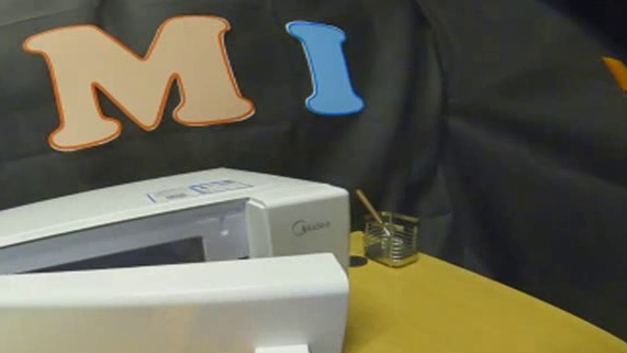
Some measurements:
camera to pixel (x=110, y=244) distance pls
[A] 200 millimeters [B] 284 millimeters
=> A
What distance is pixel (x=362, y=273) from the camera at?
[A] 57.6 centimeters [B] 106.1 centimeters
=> A
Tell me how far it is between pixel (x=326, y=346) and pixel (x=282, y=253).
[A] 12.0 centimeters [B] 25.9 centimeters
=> A
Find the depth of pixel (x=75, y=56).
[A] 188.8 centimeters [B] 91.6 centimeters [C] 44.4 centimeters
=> C
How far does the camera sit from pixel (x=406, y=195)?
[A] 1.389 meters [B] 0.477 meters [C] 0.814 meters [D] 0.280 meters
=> C
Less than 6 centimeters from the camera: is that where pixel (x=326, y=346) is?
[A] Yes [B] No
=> B
